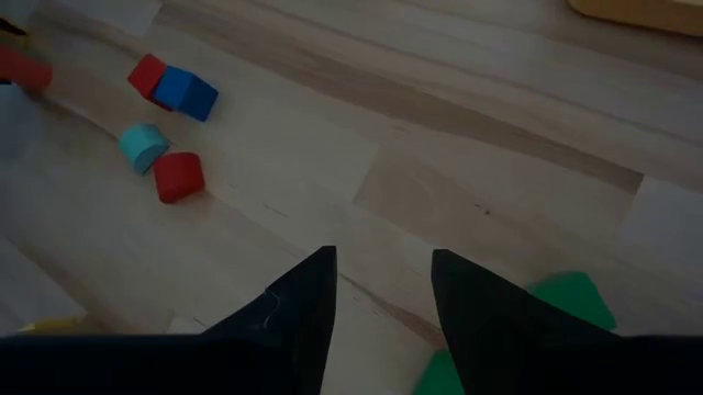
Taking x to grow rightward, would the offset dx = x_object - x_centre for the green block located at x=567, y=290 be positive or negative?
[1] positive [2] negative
1
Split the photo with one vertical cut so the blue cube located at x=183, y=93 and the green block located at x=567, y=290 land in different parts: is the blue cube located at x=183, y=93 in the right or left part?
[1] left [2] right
1
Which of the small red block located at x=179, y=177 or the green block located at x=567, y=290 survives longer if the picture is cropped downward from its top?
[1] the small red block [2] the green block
2
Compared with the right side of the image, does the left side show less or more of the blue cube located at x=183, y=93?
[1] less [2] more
2
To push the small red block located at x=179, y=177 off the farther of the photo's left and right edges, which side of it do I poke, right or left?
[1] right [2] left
2
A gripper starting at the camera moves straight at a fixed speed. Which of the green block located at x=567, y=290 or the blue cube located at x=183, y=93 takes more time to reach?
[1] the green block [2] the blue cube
2
